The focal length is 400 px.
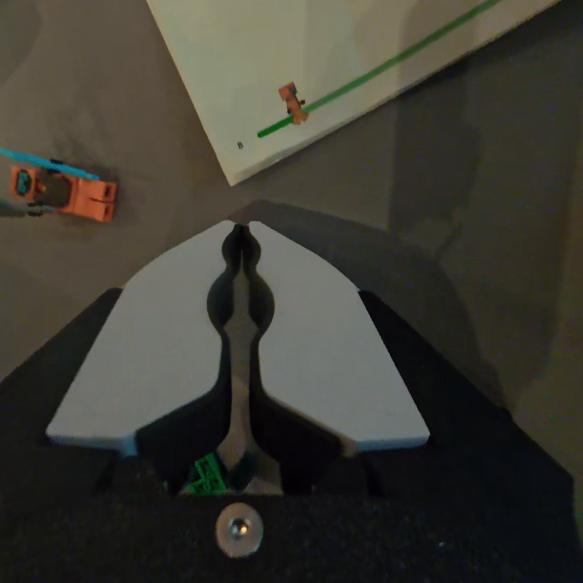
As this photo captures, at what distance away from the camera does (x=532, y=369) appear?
139 millimetres

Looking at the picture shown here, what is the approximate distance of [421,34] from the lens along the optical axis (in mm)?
119

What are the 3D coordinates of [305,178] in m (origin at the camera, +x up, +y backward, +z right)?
(0.041, -0.139, 0.004)

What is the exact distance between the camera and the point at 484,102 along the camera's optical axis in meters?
0.12

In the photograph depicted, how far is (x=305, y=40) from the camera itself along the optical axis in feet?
0.42

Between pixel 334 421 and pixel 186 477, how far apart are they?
0.12m

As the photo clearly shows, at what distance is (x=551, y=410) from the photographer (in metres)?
0.14

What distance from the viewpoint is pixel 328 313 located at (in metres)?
0.09

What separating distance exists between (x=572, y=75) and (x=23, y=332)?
0.759 feet

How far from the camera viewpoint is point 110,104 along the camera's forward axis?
0.15 meters

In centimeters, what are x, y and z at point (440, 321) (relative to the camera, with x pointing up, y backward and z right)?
(-0.8, -14.1, 4.8)

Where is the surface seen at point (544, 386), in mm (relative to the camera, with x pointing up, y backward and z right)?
(-28, -139, 77)

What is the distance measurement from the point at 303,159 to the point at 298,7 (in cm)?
4.9

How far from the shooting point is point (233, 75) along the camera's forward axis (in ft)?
0.44

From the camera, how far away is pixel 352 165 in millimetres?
135
